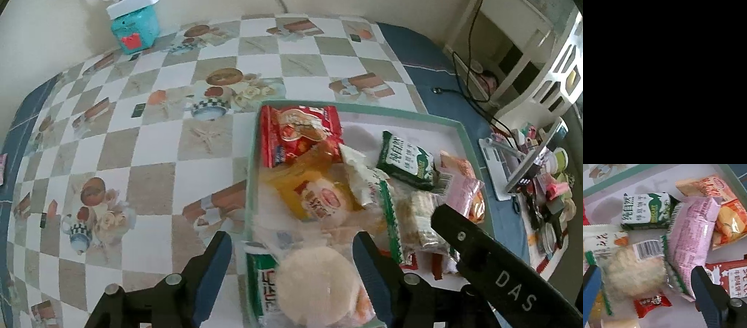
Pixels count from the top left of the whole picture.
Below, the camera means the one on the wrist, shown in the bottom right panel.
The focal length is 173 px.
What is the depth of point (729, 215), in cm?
16.4
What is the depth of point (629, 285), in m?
0.140
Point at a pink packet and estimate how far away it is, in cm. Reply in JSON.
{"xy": [693, 238], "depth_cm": 14.8}
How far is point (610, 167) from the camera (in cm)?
29.2
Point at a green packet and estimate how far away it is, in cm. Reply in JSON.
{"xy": [650, 211], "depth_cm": 20.4}
